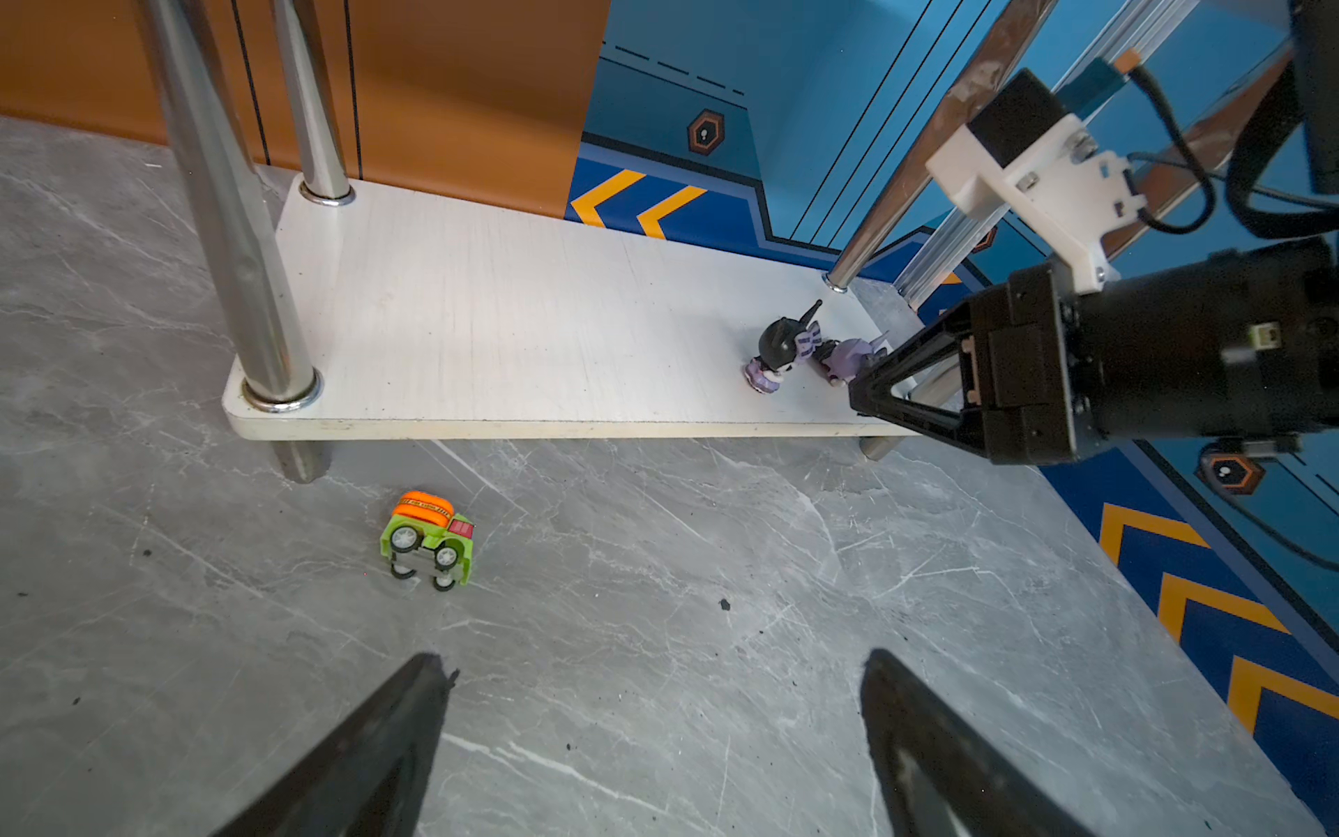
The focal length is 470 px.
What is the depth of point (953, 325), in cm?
21.2
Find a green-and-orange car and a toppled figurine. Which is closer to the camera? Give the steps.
Green-and-orange car: at (429, 536), depth ≈ 24.4 cm
Toppled figurine: at (788, 341), depth ≈ 31.5 cm
Comparison: 24.4 < 31.5
Closer: green-and-orange car
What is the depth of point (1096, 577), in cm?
47.7
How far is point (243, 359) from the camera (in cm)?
19.8
